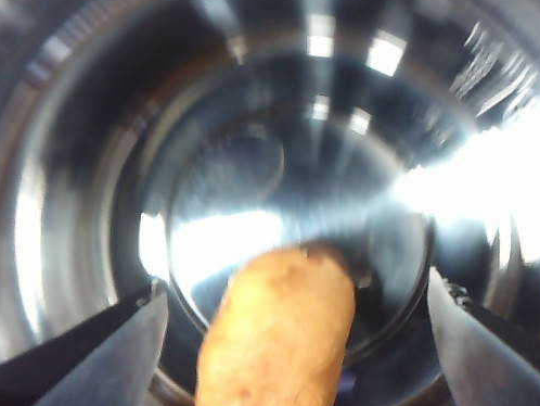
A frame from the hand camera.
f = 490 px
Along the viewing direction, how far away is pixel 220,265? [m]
0.261 m
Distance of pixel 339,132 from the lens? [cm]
25.9 cm
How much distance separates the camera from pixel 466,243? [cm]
22.7 cm
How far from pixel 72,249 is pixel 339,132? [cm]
14.3 cm
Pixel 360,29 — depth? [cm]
21.3 cm
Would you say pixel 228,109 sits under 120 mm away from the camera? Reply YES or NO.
NO
